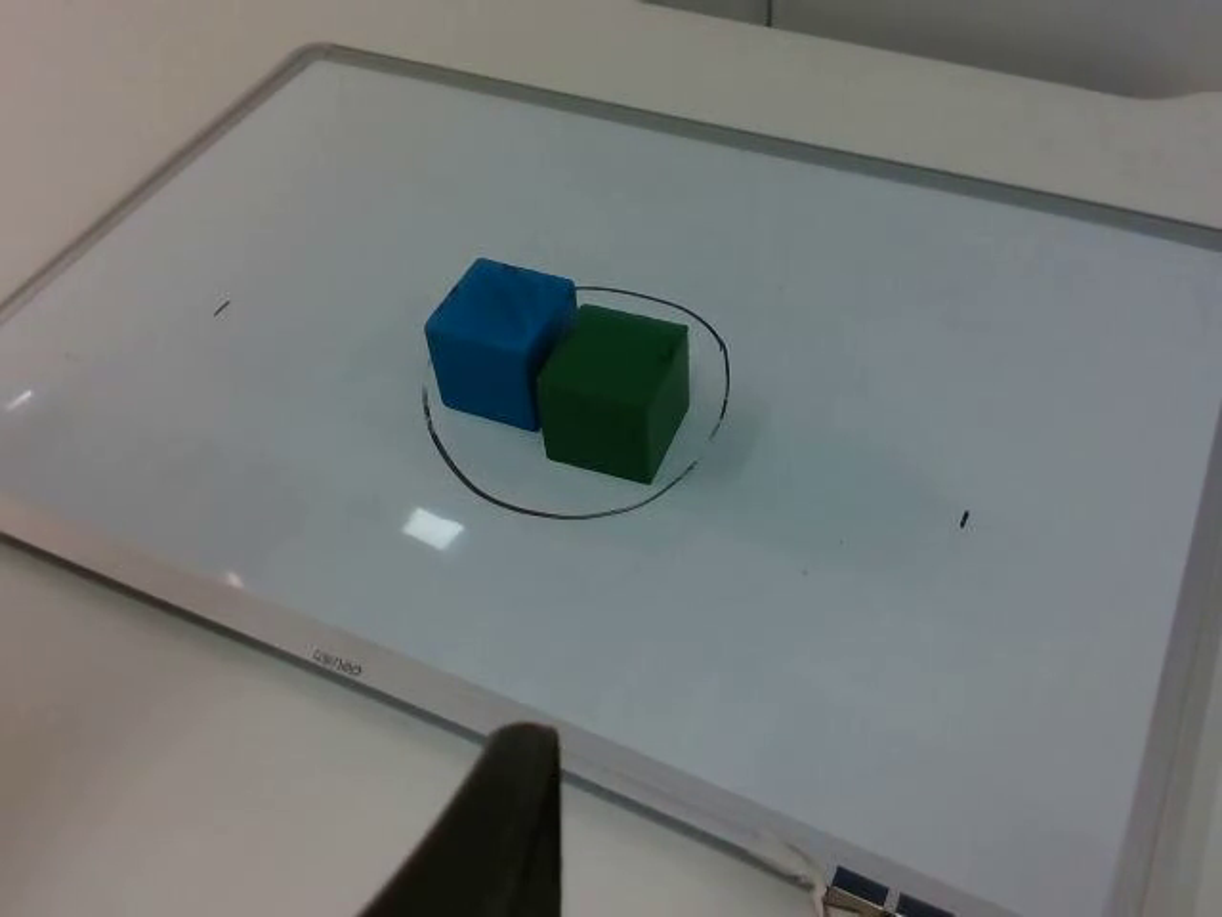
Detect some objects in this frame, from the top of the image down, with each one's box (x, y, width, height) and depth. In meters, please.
1. whiteboard: [0, 52, 1222, 863], 0.449 m
2. blue cube: [426, 258, 151, 172], 0.487 m
3. green cube: [537, 306, 152, 177], 0.464 m

